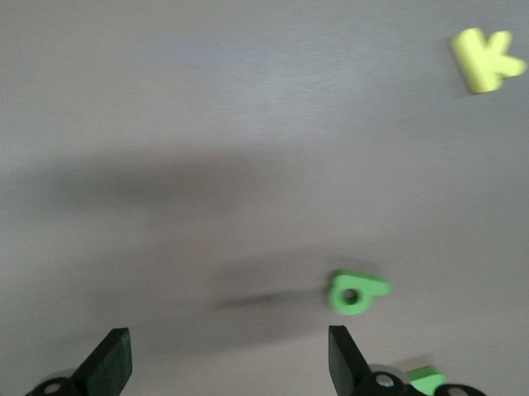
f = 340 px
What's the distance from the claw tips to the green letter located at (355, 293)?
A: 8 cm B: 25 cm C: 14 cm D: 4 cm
A

